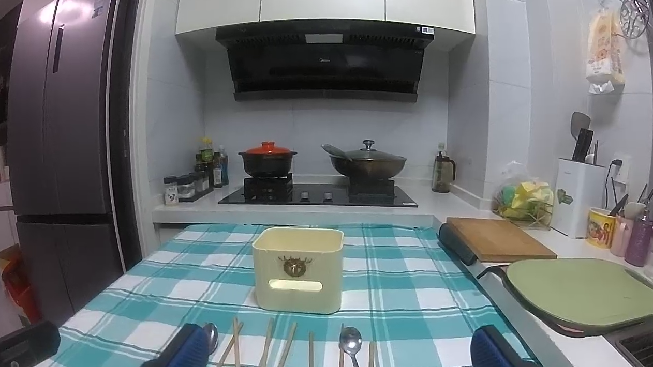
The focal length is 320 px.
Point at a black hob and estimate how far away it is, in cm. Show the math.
Pixel: (279, 189)
Endpoints: (240, 188), (403, 191)
Size in pixels = √((403 − 240)² + (191 − 188)²) = 163 px
True size ≈ 70.3 cm
Distance from the camera = focal length × true size ÷ size in pixels = 320 × 70.3 ÷ 163 = 138.0 cm
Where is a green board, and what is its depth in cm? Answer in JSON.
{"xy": [592, 297], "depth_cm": 44.1}
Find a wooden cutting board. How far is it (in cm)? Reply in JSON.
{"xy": [491, 239], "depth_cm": 73.9}
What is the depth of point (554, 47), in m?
0.782
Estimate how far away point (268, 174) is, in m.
1.281
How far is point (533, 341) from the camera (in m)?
0.415
